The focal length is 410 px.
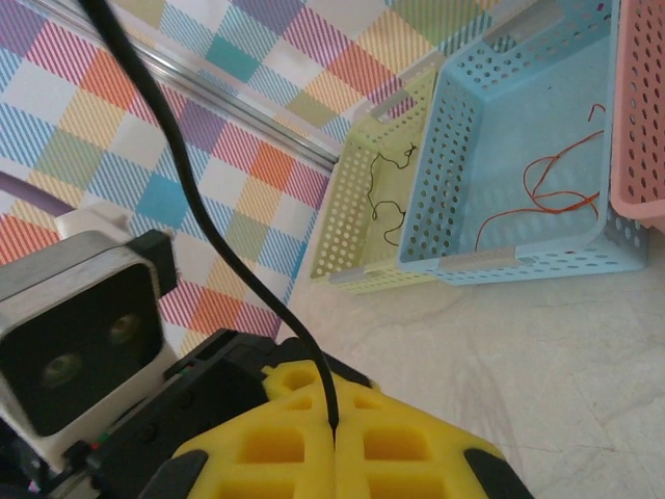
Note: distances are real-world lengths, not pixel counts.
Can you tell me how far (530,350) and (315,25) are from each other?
1.749ft

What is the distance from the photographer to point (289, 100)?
0.811m

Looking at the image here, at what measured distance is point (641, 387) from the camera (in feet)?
0.930

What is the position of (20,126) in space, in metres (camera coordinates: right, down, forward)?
(-0.523, -0.212, 0.688)

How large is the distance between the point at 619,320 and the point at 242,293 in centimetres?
68.6

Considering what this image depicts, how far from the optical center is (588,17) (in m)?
0.410

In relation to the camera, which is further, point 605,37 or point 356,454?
point 605,37

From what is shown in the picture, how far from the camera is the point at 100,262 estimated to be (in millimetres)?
110

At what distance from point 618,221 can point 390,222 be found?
1.185 ft

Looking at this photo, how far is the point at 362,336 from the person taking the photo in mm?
583

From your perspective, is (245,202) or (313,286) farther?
(245,202)

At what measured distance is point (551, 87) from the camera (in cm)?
46.0

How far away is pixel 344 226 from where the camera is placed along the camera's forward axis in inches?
25.97

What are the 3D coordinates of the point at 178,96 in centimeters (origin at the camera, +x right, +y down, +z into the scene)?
(-30.4, -31.5, 82.7)

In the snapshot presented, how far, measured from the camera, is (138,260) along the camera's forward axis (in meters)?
0.115

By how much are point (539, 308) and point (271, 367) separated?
306 millimetres

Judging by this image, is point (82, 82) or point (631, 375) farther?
point (82, 82)

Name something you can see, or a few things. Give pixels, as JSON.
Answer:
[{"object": "red-orange wire", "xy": [540, 177]}, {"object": "cable", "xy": [186, 177]}, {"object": "black wire", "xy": [391, 203]}]
